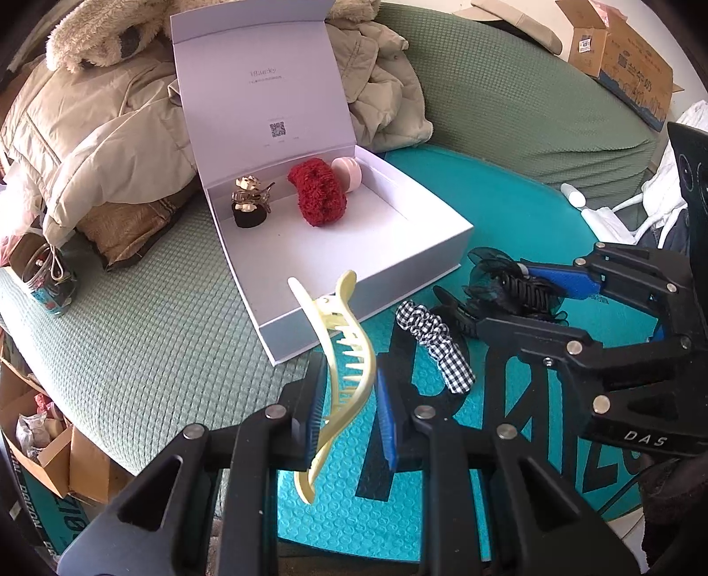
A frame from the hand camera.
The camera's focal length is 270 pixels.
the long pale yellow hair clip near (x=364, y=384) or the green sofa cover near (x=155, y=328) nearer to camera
The long pale yellow hair clip.
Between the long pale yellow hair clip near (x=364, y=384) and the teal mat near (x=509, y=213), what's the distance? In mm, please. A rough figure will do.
About 419 mm.
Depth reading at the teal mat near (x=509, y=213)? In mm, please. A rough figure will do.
About 390 mm.
